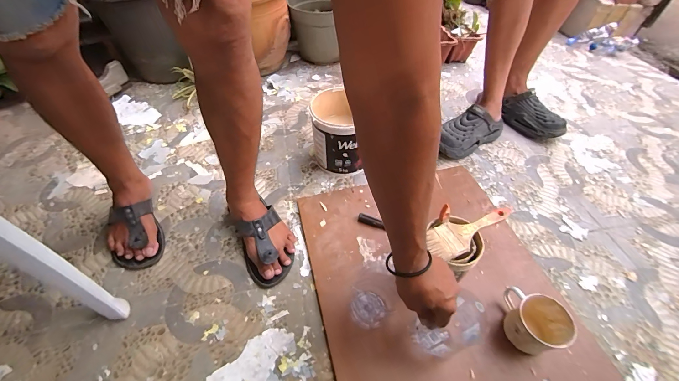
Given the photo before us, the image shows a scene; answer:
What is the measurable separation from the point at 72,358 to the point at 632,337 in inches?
43.62

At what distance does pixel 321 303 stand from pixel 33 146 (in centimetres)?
103.5

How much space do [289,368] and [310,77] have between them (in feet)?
3.36

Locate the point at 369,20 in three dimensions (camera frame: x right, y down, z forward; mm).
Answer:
(21, -118, 202)

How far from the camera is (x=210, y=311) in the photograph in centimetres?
61.2

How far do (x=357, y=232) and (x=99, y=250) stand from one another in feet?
2.03

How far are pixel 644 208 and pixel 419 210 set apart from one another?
2.972ft

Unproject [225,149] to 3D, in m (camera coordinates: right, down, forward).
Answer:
(-0.221, -0.080, 0.561)

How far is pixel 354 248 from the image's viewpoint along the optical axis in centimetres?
68.9

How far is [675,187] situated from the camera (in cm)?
90.2

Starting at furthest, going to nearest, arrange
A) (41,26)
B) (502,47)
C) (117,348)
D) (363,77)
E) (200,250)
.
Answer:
(502,47)
(200,250)
(117,348)
(41,26)
(363,77)

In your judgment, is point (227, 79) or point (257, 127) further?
point (257, 127)

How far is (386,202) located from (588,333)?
21.71 inches

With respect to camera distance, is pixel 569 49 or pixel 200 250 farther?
pixel 569 49

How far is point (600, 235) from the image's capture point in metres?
0.76

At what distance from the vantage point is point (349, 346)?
57.2 cm

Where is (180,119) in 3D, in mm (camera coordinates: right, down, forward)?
(-550, -247, 1006)

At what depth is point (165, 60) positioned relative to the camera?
1.07 meters

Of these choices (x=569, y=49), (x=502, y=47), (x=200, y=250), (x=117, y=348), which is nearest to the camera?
(x=117, y=348)

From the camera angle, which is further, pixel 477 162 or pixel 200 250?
pixel 477 162

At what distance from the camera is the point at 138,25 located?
1.02m

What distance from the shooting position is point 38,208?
77.2 cm

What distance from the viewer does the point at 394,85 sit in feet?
0.82
